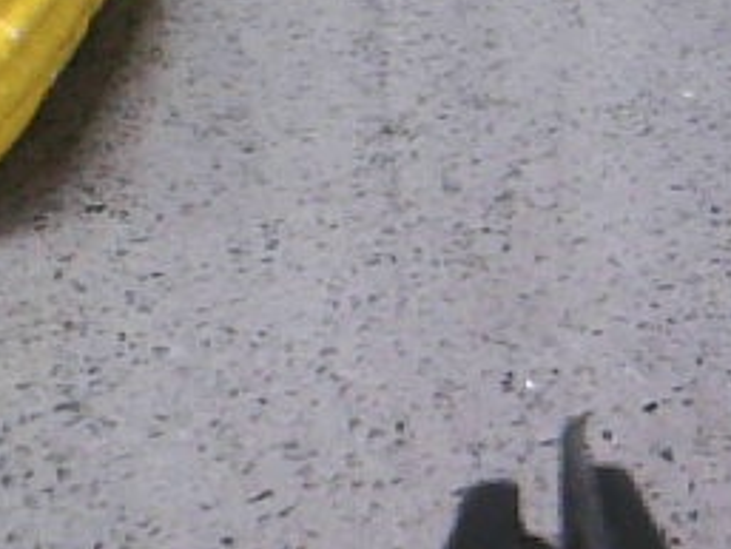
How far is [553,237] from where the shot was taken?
26.6cm

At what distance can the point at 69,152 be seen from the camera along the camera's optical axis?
304mm

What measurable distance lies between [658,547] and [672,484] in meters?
0.115

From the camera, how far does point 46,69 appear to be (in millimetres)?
290

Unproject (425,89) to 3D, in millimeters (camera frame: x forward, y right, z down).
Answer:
(319, 14, -42)

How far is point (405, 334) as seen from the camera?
244 mm

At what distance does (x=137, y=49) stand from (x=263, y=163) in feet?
0.216

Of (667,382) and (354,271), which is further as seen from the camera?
(354,271)

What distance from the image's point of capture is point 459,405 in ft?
0.748

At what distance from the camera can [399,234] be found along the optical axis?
0.886ft

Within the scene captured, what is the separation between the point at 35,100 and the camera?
289 millimetres

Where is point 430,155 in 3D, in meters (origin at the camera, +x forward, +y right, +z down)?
(0.293, 0.014, -0.025)

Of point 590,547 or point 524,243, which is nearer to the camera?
point 590,547

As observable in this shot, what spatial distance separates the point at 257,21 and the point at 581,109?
9.2cm

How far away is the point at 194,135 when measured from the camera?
1.007 ft

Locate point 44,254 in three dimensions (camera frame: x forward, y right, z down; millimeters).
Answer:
(272, -60, -4)

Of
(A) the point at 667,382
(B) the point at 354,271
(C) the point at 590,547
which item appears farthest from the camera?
(B) the point at 354,271

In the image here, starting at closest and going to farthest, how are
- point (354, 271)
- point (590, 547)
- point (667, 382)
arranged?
point (590, 547)
point (667, 382)
point (354, 271)

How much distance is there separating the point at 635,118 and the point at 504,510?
20.9cm

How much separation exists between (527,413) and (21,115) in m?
0.121

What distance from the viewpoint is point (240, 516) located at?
211mm

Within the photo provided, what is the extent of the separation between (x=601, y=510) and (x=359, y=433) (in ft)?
0.402

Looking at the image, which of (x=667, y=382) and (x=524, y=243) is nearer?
(x=667, y=382)
